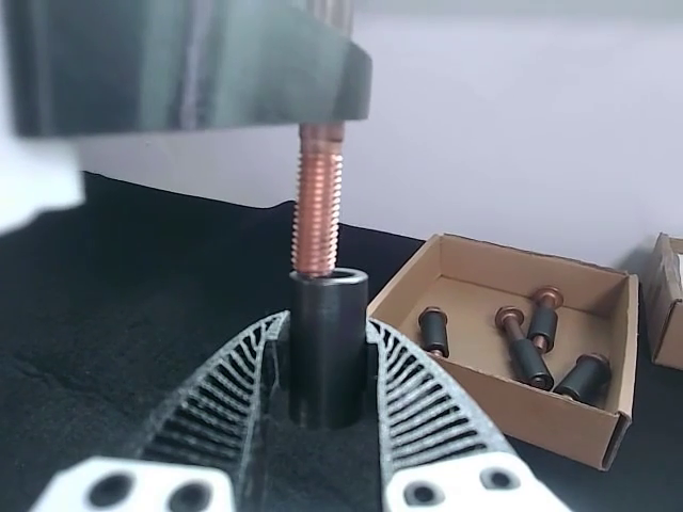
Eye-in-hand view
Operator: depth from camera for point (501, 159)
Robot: around 16.9 in
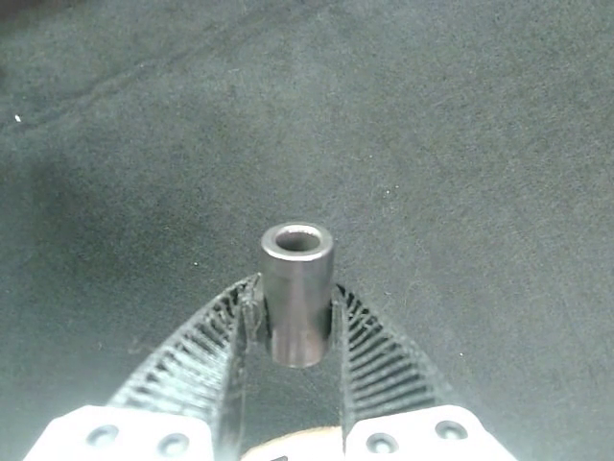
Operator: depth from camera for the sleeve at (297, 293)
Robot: around 4.7 in
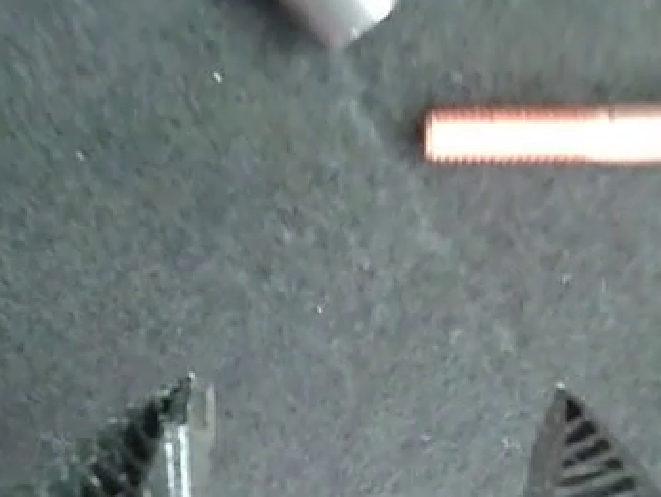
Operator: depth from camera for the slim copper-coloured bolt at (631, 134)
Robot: around 6.4 in
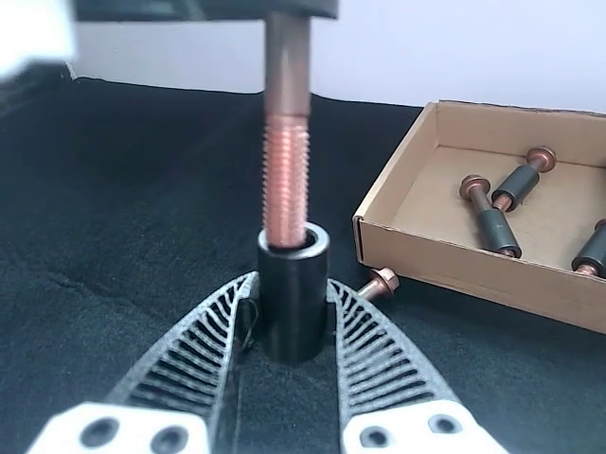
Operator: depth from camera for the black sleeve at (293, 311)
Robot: around 4.6 in
